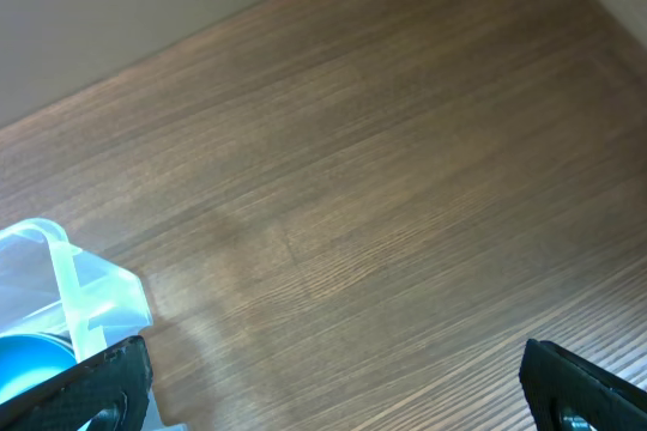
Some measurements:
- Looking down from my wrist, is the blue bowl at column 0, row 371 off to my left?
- yes
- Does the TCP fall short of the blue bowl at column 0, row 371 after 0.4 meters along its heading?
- no
